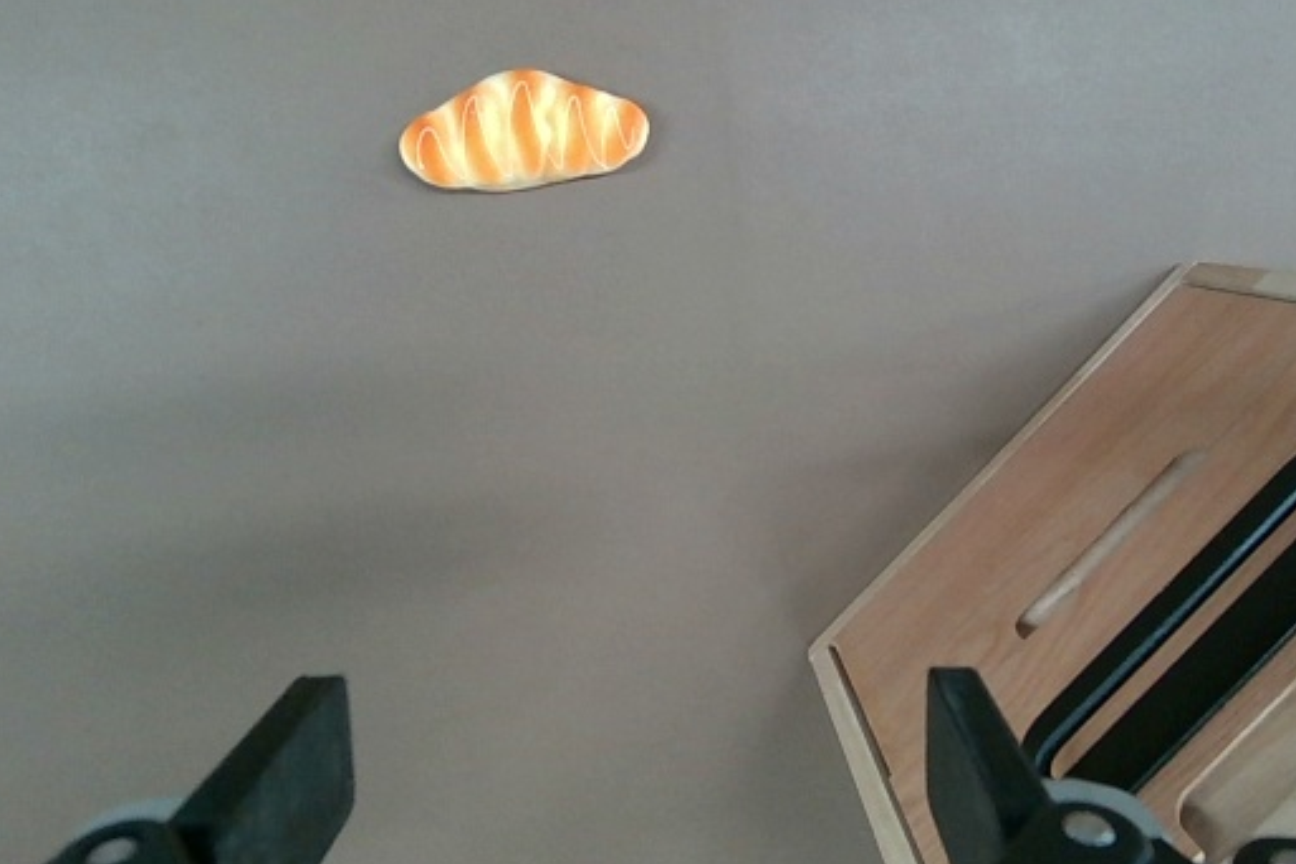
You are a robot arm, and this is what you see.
<question>I'd like the real length of the small orange bread roll, please. Use inches. Return JSON.</question>
<answer>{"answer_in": 5.1}</answer>
<question>Before I do anything, I need to know how wide the small orange bread roll is. Use inches. Return JSON.</question>
<answer>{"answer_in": 2.4}</answer>
<question>How far does the small orange bread roll lie from the point of view of this shot, in inches? Return JSON.</question>
<answer>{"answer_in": 20.6}</answer>
